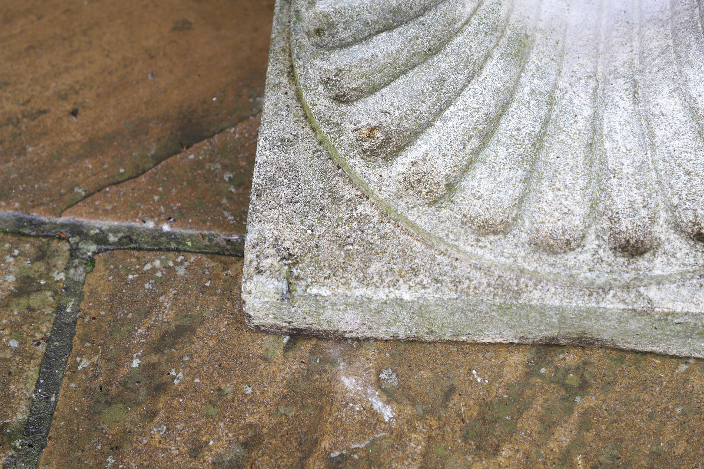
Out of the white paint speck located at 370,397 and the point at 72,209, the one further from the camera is the point at 72,209.
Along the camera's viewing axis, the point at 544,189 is 35.4 cm out.
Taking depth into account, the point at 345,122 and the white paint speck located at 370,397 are 17.1 cm apart.
